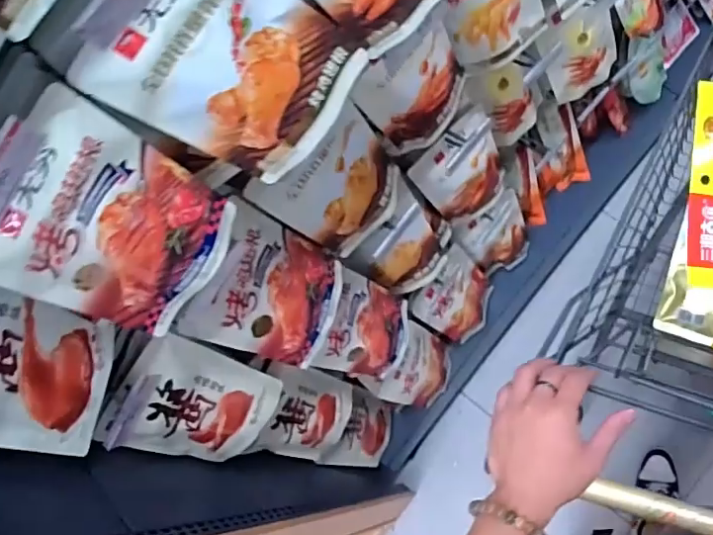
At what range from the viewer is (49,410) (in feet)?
1.922

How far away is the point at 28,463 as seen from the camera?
65.6 centimetres

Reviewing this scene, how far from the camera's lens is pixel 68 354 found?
59.9 centimetres

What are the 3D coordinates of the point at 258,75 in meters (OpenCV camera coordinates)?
(-0.096, -0.172, 0.528)

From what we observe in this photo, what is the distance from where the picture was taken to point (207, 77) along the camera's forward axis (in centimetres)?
50.3

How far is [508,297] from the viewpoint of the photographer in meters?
1.409

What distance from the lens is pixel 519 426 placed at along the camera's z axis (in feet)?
1.597

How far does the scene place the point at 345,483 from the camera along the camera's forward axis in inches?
56.51

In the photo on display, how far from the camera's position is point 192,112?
1.710 feet

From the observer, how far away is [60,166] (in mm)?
477
